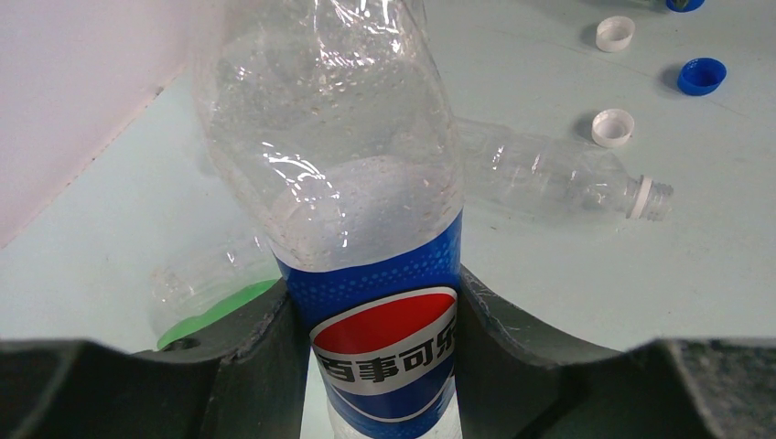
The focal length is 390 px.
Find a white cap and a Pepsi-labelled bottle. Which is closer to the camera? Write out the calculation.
White cap: pixel (615, 29), depth ≈ 36.8 cm
Pepsi-labelled bottle: pixel (324, 110), depth ≈ 8.1 cm
Comparison: 8.1 < 36.8
Answer: Pepsi-labelled bottle
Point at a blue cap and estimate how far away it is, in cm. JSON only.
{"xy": [704, 72], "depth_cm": 32.7}
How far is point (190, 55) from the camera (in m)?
0.593
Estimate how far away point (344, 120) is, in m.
0.082
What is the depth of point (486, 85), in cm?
39.6
